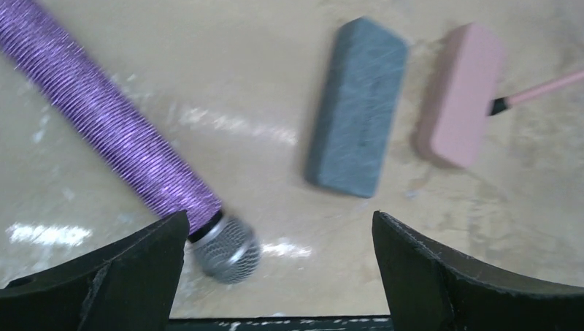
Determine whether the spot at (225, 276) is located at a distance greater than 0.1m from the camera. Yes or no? Yes.
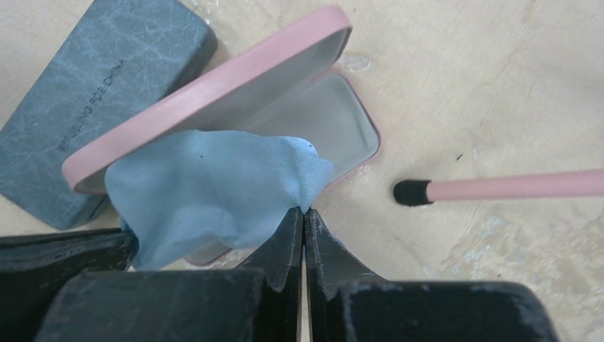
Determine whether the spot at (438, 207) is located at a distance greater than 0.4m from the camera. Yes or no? No.
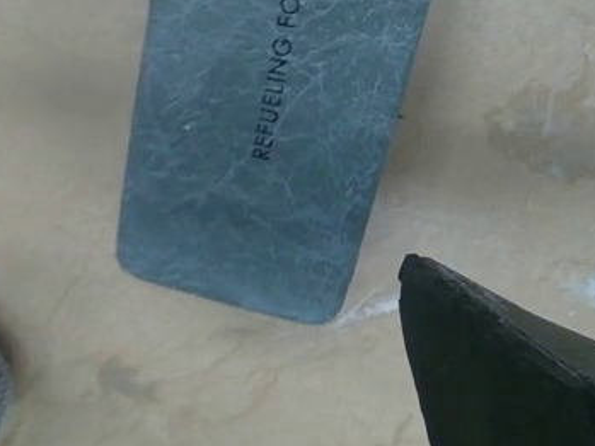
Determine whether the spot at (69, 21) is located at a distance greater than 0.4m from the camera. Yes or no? No.
